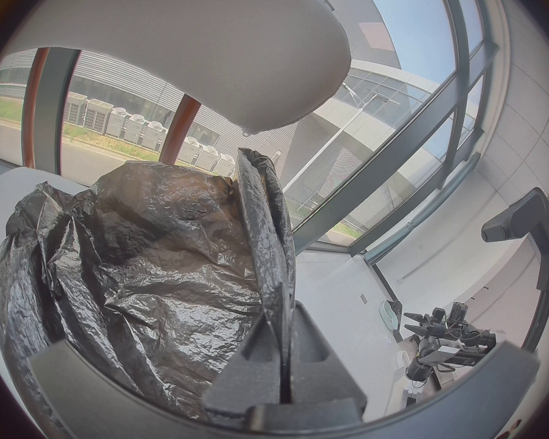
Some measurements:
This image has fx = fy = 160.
**Question:** camera distance: the spot at pixel 415,181 less than the spot at pixel 329,112?
A) No B) Yes
**Answer:** A

**Question:** Which one is deeper in the image, the spot at pixel 389,223 or the spot at pixel 314,193?
A) the spot at pixel 314,193 B) the spot at pixel 389,223
**Answer:** B

**Question:** Please determine whether the spot at pixel 345,296 is closer to the camera than the spot at pixel 397,293.
A) No B) Yes
**Answer:** B

